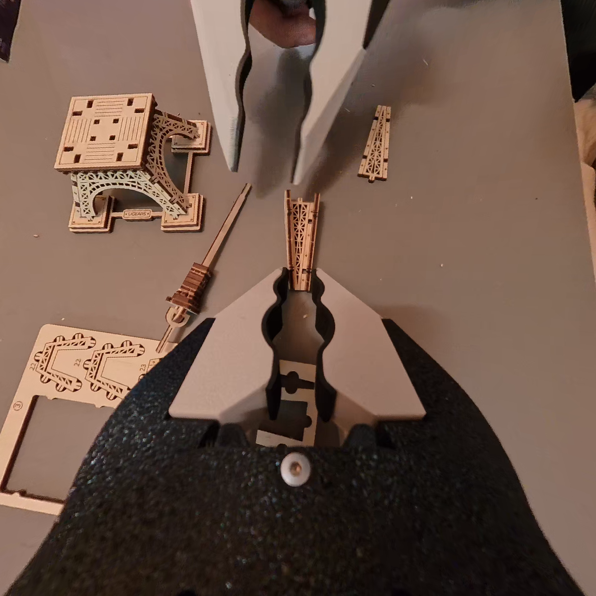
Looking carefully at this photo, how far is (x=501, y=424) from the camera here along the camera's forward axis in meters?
0.133

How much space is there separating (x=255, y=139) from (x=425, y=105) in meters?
0.126

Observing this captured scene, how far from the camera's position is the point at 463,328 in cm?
14.5

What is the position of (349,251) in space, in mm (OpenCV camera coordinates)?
(33, -29, 157)

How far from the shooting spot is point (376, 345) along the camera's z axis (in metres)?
0.085

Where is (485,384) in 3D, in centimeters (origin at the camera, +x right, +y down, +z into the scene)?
(10.3, 4.8, 13.8)

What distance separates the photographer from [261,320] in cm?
9.5

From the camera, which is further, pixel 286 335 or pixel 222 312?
pixel 286 335

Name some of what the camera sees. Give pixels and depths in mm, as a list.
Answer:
- flat lattice panel [375,145]: 171 mm
- thin rod [225,232]: 156 mm
- punched parts sheet [64,371]: 140 mm

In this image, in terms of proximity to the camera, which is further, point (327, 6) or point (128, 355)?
point (128, 355)

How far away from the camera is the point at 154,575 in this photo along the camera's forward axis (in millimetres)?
38

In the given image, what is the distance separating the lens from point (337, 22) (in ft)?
0.354

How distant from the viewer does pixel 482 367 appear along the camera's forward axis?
14.0 cm

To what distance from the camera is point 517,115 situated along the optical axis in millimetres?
178

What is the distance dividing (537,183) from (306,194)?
0.502 feet

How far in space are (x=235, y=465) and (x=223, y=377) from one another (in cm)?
2.7

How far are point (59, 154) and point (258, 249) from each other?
0.115m

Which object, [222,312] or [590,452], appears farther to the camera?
[590,452]
